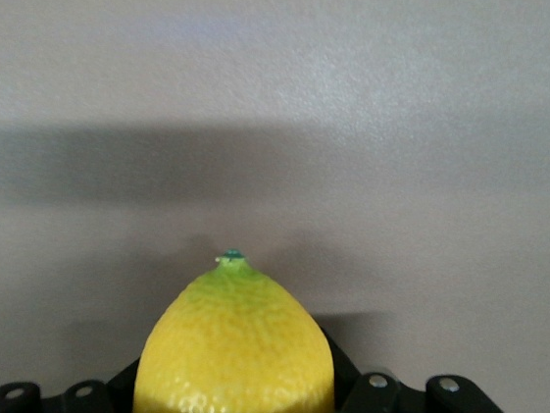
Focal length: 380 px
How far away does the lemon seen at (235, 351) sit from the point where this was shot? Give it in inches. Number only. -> 3.7
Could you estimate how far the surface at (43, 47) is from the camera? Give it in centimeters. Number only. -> 13.5
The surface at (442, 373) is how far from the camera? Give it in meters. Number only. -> 0.170
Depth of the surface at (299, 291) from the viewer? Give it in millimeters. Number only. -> 159
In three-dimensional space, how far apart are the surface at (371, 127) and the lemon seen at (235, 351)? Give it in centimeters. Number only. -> 9.7
